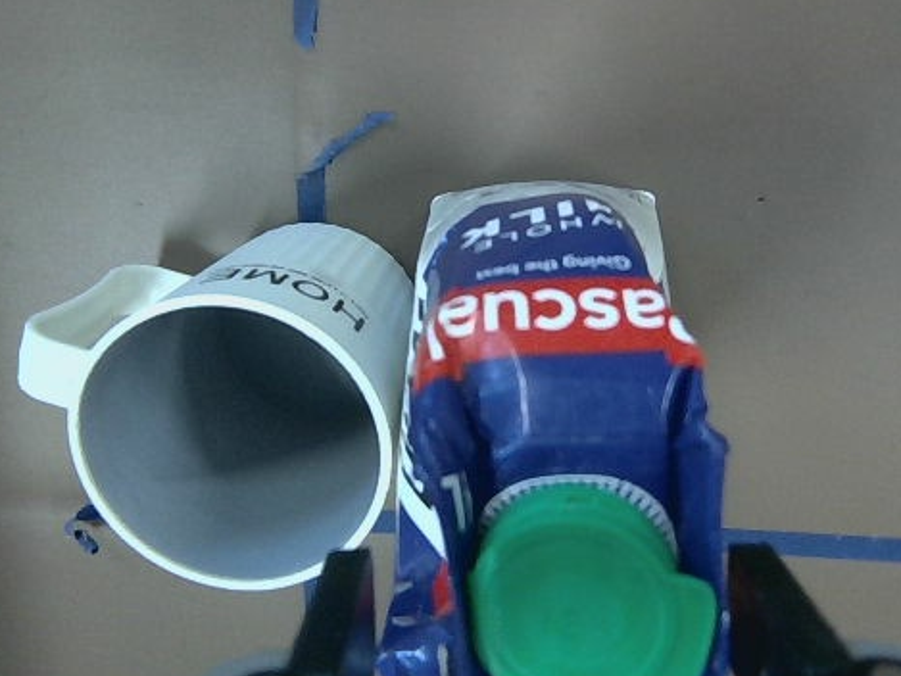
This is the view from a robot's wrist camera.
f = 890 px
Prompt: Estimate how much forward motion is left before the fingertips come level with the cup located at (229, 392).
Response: Approximately 14.8 cm.

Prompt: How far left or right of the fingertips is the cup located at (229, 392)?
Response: It's 9.9 cm left.

